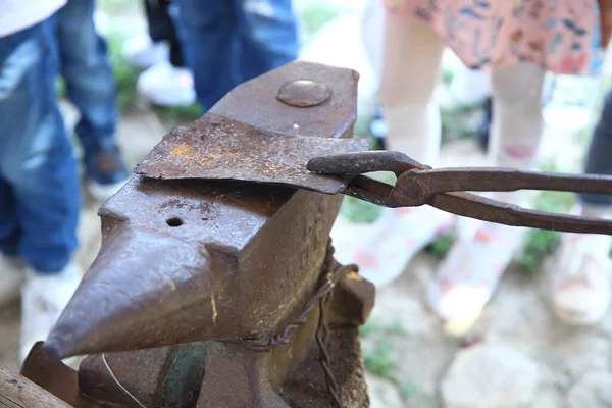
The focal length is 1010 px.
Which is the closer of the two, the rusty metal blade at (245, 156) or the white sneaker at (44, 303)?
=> the rusty metal blade
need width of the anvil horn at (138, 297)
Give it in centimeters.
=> ~8.0cm
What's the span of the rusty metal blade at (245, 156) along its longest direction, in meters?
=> ~0.160m
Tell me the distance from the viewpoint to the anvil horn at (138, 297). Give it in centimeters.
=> ~68.7cm
